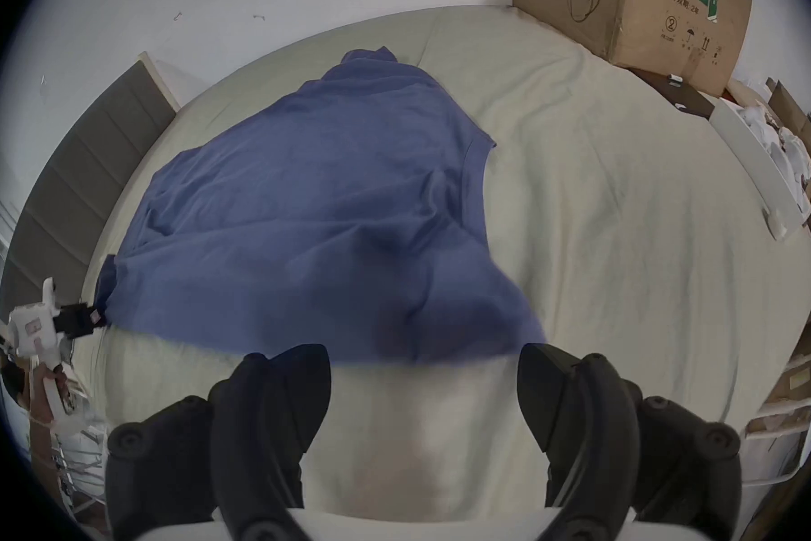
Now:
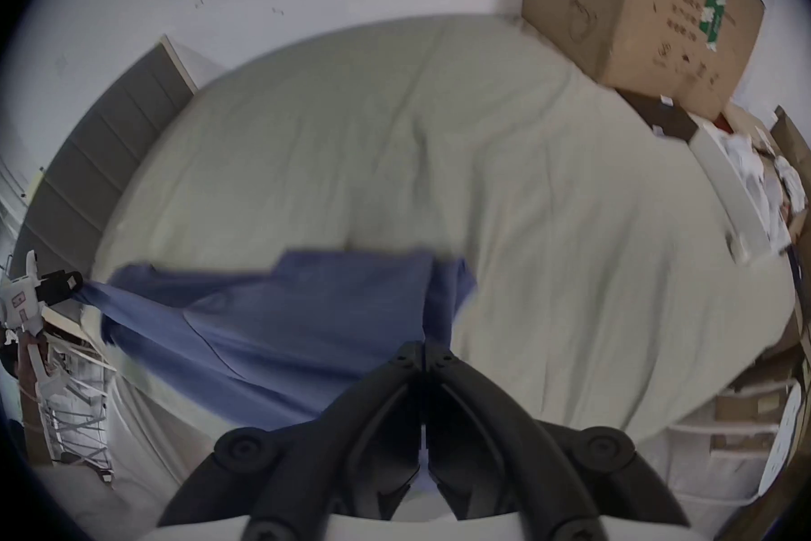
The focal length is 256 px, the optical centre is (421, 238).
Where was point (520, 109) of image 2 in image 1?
[545, 87]
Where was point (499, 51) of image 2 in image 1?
[503, 34]
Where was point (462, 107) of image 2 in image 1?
[479, 87]
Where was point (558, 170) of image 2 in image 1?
[606, 150]
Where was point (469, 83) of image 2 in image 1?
[480, 64]
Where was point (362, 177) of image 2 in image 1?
[370, 172]
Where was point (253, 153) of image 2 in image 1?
[233, 161]
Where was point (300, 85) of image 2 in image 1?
[286, 84]
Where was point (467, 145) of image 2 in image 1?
[497, 125]
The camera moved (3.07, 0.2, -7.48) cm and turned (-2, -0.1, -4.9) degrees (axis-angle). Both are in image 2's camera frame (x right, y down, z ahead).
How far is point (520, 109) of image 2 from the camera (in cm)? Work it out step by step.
Same point in image 1: (545, 87)
Lens distortion: too large to triangulate
Estimated depth: about 35.0 cm
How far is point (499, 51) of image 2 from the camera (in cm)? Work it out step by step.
Same point in image 1: (503, 34)
Lens distortion: too large to triangulate
Estimated depth: about 47.3 cm
